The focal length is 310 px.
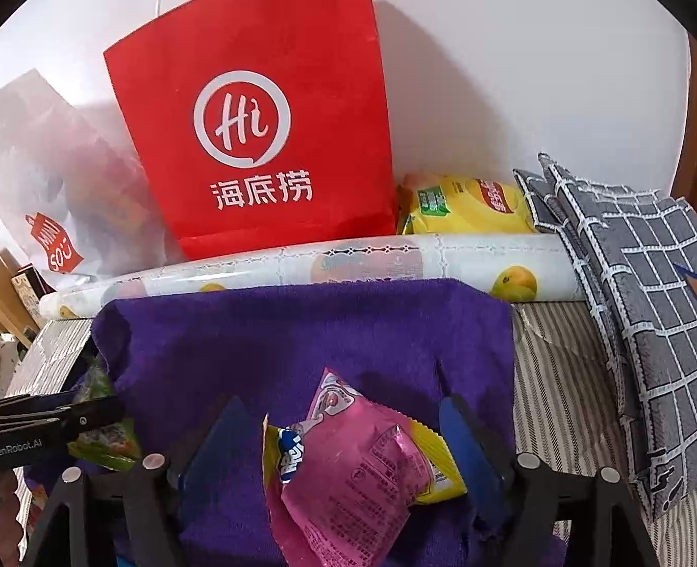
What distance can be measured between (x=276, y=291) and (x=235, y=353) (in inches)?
2.26

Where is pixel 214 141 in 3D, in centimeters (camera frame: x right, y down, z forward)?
(-11.0, -12.0, 22.6)

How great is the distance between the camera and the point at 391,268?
229 mm

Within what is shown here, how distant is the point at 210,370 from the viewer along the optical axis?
219 mm

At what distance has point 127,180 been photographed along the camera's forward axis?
278 millimetres

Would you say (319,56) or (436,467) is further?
(319,56)

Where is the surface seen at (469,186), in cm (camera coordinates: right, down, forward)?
(12.6, -10.4, 30.3)

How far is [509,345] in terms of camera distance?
0.622 ft

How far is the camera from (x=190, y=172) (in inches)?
9.67

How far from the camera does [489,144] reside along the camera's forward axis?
1.003 ft

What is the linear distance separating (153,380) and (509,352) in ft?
0.899

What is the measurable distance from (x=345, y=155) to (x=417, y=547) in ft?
0.843

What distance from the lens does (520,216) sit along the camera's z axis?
281 mm

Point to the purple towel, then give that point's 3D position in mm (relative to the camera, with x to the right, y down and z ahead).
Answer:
[294,337], at (-40, 41, 231)

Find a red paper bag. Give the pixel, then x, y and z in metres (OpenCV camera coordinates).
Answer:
[254, 128], at (-0.071, -0.122, 0.216)

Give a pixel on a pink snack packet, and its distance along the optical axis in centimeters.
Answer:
[346,491], 10.1 centimeters

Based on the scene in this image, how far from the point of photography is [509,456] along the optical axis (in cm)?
6.4

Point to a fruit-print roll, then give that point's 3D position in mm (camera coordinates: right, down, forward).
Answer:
(346, 265), at (-2, -13, 233)

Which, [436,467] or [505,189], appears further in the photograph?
[505,189]

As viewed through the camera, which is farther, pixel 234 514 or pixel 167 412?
pixel 167 412

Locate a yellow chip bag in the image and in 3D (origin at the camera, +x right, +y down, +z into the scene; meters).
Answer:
(463, 205), at (0.110, -0.076, 0.281)

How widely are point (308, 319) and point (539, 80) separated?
0.347m
